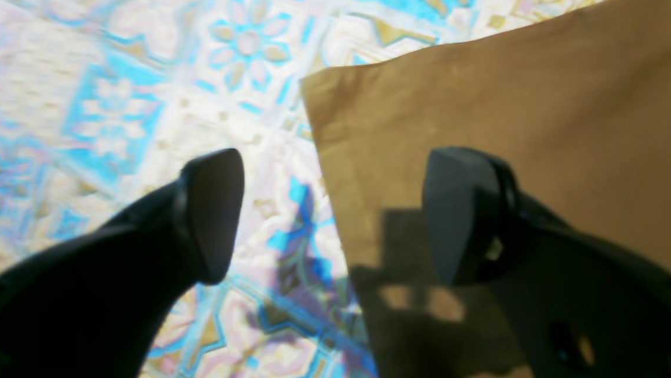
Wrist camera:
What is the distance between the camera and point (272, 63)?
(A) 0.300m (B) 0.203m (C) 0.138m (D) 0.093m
B
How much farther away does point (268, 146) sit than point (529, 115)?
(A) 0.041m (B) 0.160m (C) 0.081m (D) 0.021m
A
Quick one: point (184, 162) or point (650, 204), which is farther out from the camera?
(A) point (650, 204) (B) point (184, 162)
B
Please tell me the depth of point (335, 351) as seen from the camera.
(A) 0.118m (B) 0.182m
B
